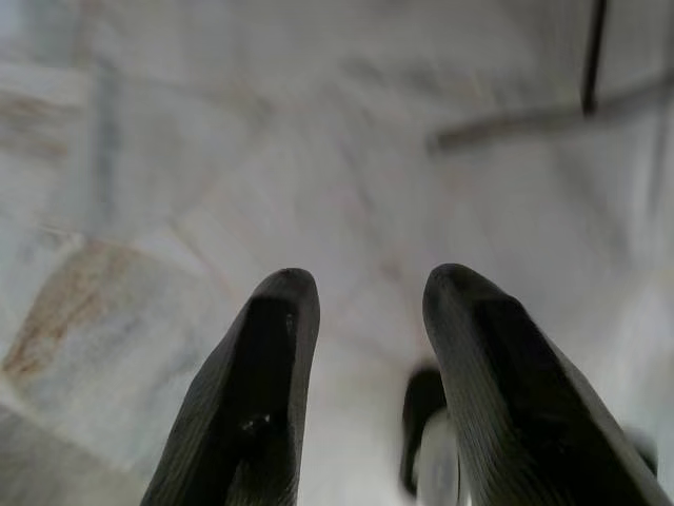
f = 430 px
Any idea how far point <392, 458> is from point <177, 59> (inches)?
My estimate is 33.6 inches.

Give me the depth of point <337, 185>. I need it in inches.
It's 32.0 inches away.

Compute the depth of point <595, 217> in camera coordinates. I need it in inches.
That's 31.4 inches.

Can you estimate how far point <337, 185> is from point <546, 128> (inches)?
roughly 16.7 inches

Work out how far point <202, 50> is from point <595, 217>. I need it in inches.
That's roughly 33.2 inches.

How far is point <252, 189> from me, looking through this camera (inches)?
32.2 inches.

